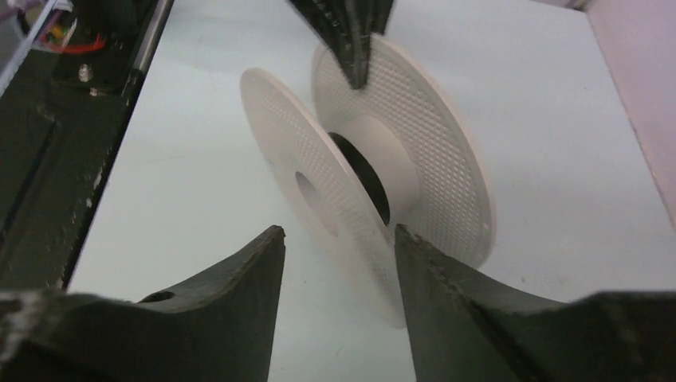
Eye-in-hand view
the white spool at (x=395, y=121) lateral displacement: 3.4 cm right
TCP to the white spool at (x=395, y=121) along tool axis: 8.5 cm
